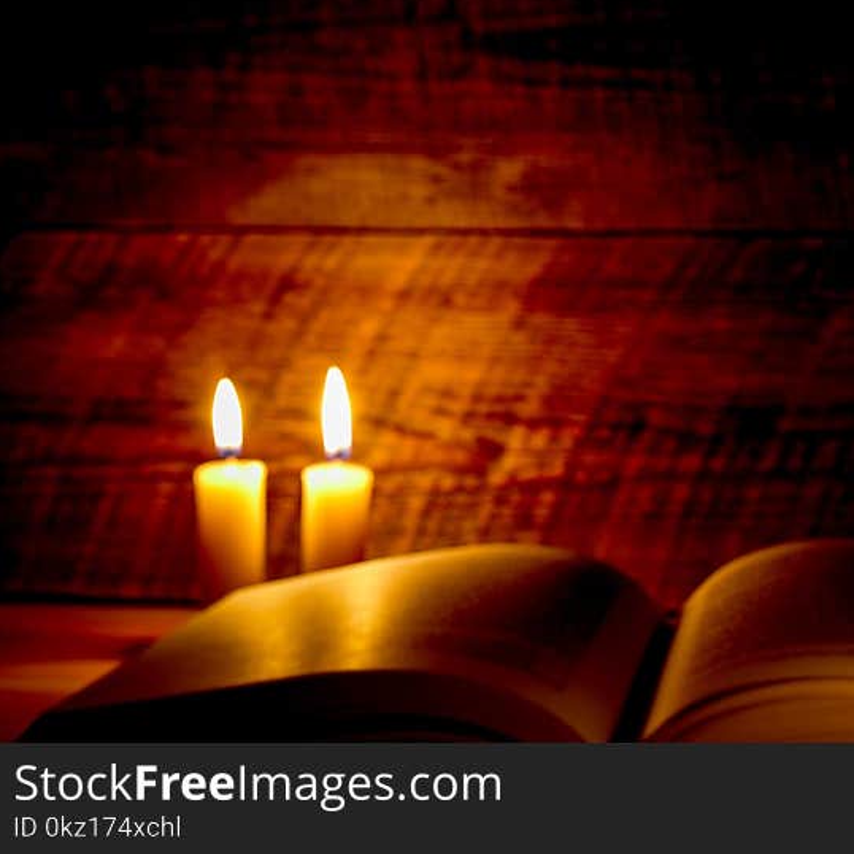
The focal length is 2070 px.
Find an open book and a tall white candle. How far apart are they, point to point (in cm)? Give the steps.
Open book: pixel (597, 659), depth ≈ 49.9 cm
Tall white candle: pixel (229, 505), depth ≈ 57.5 cm
Gap across the image ≈ 11.0 cm
Depth gap = 57.5 - 49.9 = 7.6 cm
Distance = √(gap across the image² + depth gap²) = √(11.0² + 7.6²) = 13.4 cm
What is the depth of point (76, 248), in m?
0.661
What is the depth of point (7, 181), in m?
0.661
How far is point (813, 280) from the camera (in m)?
0.645
